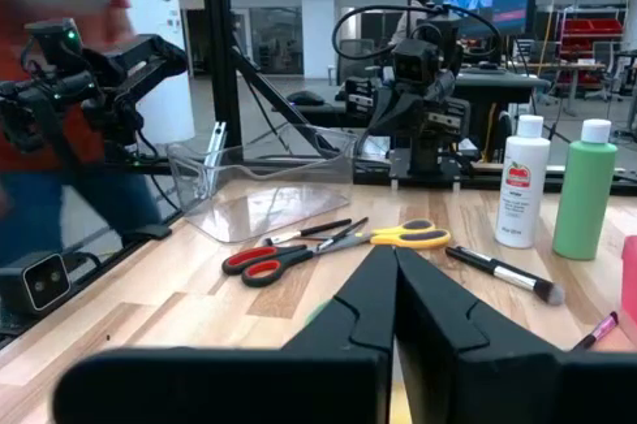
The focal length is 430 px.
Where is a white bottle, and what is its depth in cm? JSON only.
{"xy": [526, 146], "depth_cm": 49.6}
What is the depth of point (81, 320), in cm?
39.5
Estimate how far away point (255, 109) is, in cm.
82.6
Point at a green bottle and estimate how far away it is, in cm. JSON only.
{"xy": [590, 164], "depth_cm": 46.8}
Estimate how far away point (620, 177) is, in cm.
76.6
